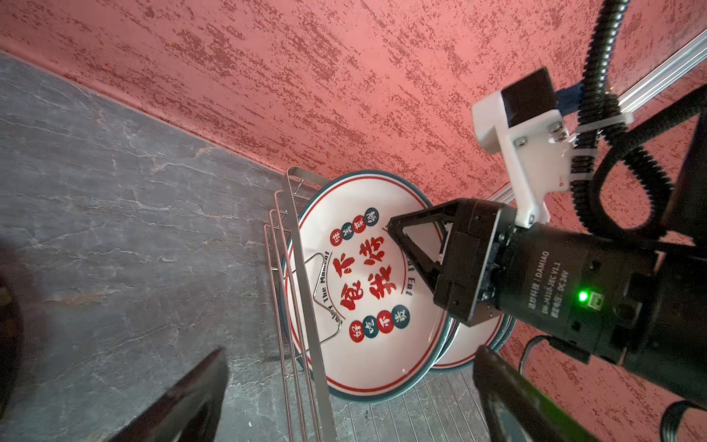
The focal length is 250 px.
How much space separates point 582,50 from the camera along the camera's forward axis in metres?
0.463

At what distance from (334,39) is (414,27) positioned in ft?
0.396

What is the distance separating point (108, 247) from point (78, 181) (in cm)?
7.5

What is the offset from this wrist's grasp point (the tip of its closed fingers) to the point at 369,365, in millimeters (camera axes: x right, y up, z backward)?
(17, -67, -121)

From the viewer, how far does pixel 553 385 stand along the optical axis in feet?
1.876

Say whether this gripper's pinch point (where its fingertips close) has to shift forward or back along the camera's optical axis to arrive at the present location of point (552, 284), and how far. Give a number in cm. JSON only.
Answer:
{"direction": "forward", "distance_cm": 3.1}

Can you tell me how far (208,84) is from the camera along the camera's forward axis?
0.361 metres

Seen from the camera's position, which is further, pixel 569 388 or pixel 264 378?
pixel 569 388

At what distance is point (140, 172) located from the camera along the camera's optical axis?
0.956 feet

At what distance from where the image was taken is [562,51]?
1.486ft

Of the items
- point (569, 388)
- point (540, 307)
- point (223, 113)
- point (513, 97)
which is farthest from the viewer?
point (569, 388)

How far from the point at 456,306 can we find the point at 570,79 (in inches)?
24.23

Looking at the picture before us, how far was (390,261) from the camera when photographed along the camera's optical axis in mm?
241

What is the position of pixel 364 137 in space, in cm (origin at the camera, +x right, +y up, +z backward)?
(2.6, 15.0, -48.5)

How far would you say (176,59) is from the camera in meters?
0.331

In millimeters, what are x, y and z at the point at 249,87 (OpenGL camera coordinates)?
(-153, 187, -376)

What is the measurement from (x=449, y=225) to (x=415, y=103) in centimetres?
33.8

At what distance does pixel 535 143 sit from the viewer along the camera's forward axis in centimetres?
14.8

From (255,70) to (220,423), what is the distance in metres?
0.394

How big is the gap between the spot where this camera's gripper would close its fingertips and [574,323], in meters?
0.113

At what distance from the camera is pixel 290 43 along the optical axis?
345 millimetres

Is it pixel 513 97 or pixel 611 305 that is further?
pixel 513 97

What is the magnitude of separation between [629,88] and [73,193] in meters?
1.008

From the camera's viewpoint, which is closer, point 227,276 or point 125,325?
point 125,325

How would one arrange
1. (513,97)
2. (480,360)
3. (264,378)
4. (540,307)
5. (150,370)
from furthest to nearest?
1. (264,378)
2. (150,370)
3. (513,97)
4. (540,307)
5. (480,360)

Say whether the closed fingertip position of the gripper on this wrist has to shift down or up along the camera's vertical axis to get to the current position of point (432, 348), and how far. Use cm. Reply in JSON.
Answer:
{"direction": "down", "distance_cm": 3.8}

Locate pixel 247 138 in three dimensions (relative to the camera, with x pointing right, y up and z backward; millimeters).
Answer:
(-181, 133, -436)
